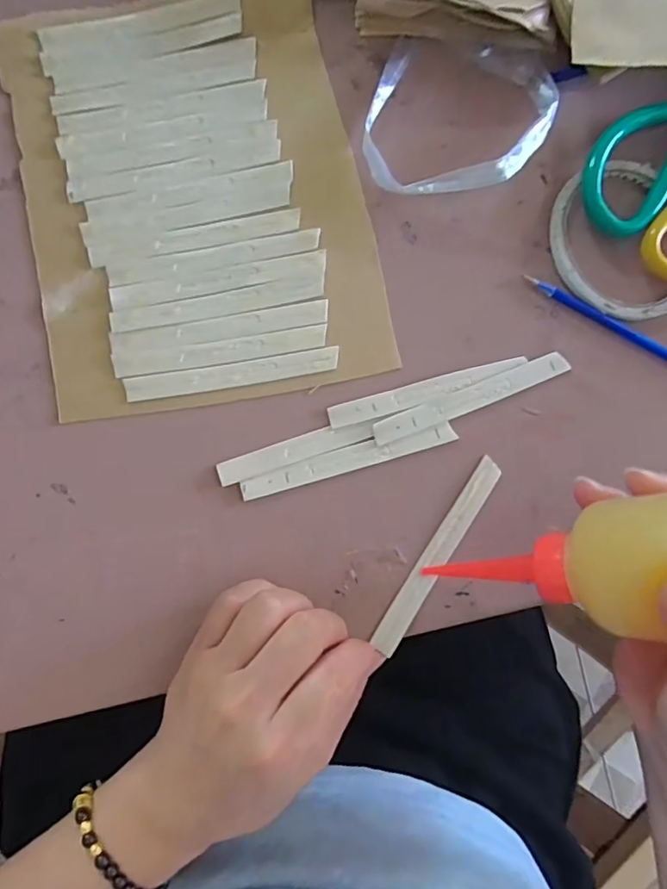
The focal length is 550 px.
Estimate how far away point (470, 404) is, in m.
0.299
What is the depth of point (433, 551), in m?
0.289
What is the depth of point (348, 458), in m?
0.291
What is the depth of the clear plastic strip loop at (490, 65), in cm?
31.0
